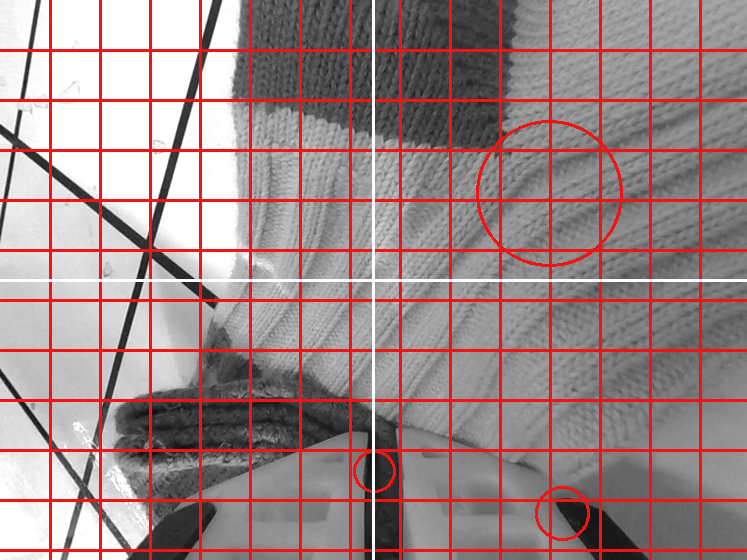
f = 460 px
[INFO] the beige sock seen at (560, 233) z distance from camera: 0.066 m.
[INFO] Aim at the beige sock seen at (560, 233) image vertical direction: Up.
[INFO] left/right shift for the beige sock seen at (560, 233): Right 0.025 m.
